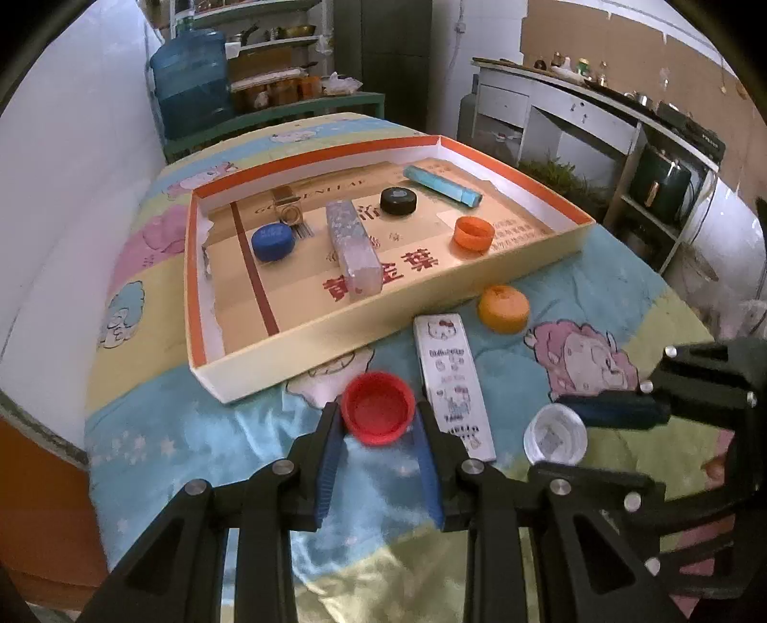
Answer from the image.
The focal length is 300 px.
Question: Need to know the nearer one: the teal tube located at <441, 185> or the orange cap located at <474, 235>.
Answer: The nearer one is the orange cap.

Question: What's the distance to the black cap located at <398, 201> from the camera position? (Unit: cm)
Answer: Maybe 21.3 cm.

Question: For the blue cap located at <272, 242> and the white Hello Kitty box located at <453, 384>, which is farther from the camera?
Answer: The blue cap is the more distant one.

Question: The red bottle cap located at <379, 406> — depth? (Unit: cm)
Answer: That's 12.1 cm.

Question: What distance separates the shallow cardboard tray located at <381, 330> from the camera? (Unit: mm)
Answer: The shallow cardboard tray located at <381, 330> sits about 144 mm away.

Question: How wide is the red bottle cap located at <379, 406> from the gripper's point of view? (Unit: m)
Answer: Something like 0.030 m.

